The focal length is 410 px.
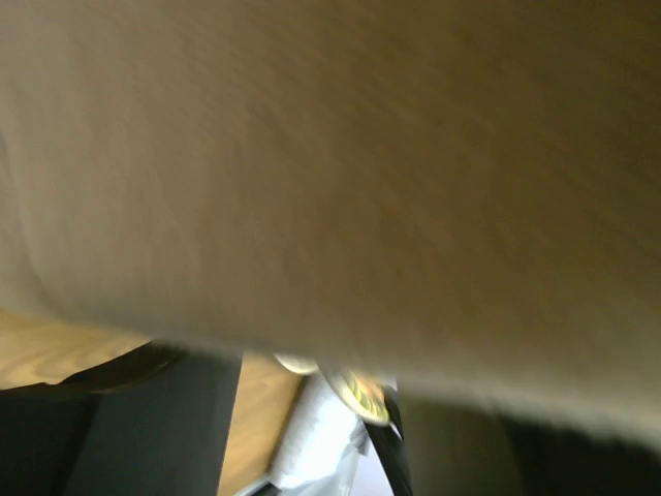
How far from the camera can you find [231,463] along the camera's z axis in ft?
1.260

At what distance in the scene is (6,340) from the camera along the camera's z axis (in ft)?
0.658

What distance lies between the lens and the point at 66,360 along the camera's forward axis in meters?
0.228

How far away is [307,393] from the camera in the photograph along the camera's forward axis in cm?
44.1

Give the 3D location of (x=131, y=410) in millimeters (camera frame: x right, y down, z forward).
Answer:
(-32, 25, 64)

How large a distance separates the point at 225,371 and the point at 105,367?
0.041 meters

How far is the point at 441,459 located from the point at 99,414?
58 mm

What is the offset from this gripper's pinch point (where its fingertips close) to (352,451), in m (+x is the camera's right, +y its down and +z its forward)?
(0.037, 0.290, 0.478)

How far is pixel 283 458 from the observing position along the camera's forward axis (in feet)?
1.423

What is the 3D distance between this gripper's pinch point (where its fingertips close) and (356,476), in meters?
0.621

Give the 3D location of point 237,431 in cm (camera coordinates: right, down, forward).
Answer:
(-9.0, 16.7, 37.7)

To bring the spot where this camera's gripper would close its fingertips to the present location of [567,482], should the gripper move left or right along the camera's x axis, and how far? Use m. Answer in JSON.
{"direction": "right", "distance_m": 0.030}

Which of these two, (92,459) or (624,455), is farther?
(92,459)

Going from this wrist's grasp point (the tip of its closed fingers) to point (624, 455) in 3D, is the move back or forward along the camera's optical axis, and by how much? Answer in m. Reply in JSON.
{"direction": "back", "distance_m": 0.116}

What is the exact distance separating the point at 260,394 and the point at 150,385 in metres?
0.342

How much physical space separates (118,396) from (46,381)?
8.34 inches

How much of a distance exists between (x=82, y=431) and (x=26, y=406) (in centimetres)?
1.1

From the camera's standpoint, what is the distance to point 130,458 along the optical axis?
6.5cm

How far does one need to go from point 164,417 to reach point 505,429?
6.1 centimetres

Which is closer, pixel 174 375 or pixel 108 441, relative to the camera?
pixel 108 441

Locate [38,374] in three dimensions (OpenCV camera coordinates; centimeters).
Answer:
(-16.0, 6.6, 21.8)

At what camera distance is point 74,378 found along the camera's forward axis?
0.260ft

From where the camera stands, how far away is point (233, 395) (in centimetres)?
13.1

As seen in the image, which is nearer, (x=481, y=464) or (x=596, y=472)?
(x=596, y=472)

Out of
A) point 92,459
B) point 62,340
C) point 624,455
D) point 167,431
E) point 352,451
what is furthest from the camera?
point 352,451

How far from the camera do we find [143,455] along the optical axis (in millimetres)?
69

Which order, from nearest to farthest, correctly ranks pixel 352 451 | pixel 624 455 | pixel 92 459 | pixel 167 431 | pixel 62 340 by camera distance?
pixel 624 455 → pixel 92 459 → pixel 167 431 → pixel 62 340 → pixel 352 451
